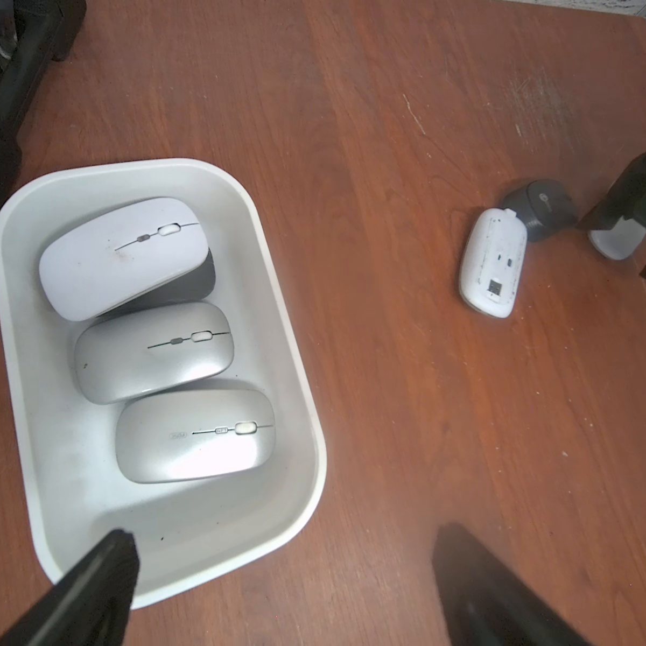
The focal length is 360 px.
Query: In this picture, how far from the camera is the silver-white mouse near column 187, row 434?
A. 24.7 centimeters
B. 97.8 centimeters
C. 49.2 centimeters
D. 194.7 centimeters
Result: A. 24.7 centimeters
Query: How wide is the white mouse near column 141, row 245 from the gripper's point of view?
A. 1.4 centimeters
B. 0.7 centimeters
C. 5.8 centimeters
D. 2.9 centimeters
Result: C. 5.8 centimeters
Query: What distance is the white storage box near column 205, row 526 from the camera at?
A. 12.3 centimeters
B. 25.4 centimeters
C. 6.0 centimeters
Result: B. 25.4 centimeters
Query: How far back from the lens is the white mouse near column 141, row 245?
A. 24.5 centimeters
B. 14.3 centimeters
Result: A. 24.5 centimeters
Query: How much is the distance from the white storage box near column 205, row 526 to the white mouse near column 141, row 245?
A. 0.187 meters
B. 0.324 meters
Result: A. 0.187 meters
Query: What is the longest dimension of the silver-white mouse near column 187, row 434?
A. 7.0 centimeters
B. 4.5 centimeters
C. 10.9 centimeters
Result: C. 10.9 centimeters
